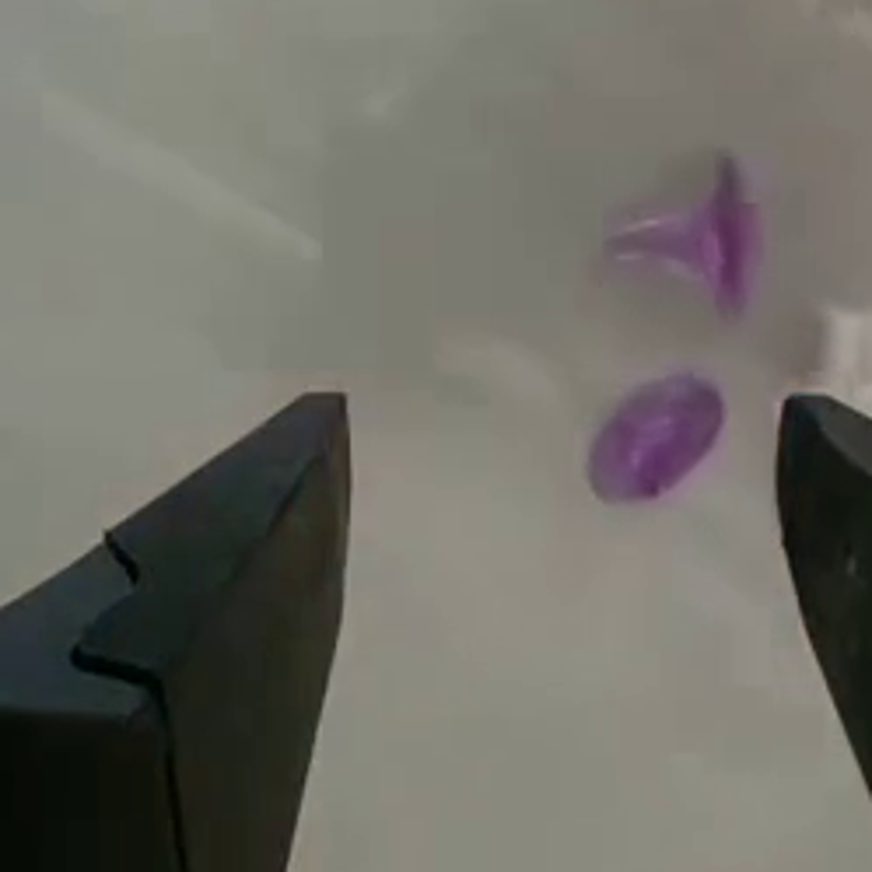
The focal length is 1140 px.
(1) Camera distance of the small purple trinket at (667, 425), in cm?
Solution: About 18.0 cm.
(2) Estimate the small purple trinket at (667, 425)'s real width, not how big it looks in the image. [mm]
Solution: About 15 mm.
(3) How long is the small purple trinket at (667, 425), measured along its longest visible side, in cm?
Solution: About 2.5 cm.
